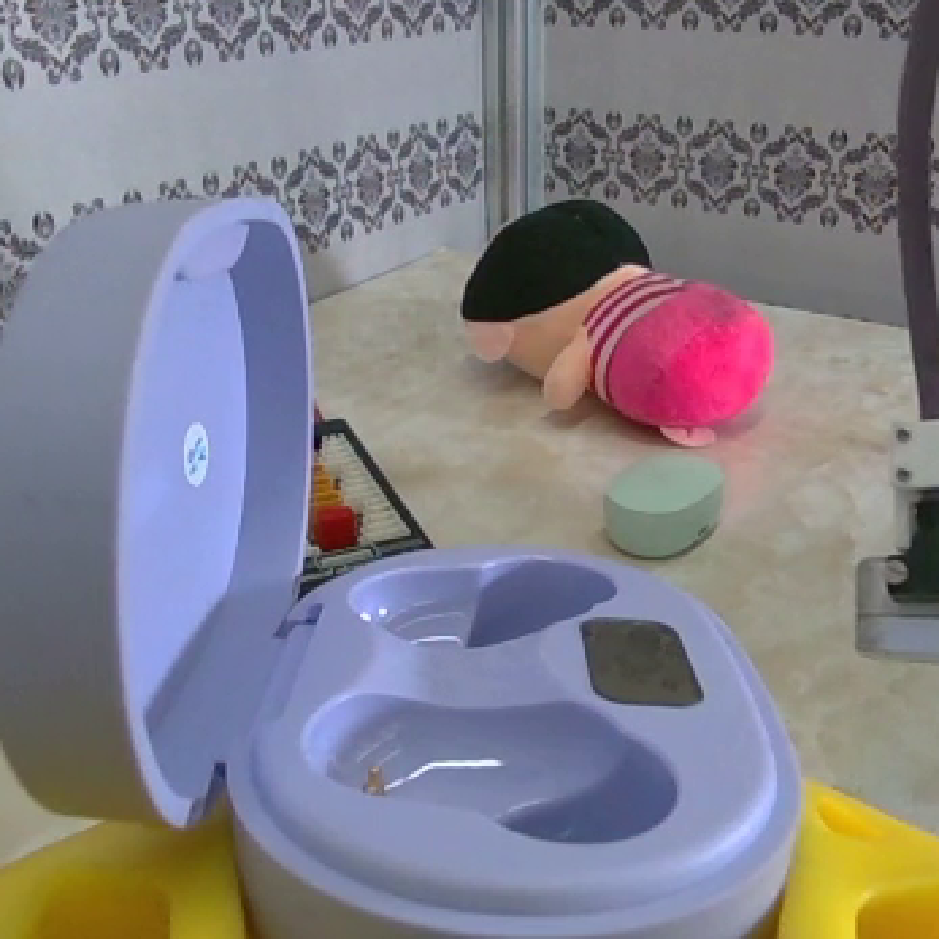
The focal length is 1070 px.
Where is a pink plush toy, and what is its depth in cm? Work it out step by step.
Position in the image: (569, 304)
Endpoints: (563, 406), (656, 273)
Apparent size = sqrt((656 - 563)**2 + (406 - 273)**2) = 162 px
Real size ~ 8.4 cm
Depth = focal length * real size / apparent size = 1070 * 8.4 / 162 = 55.5 cm
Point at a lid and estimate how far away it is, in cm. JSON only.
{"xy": [90, 556], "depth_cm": 5.5}
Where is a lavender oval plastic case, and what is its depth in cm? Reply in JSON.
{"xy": [504, 767], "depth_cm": 7.7}
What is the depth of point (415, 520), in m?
0.436
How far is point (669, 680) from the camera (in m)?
0.082
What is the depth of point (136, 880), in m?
0.069
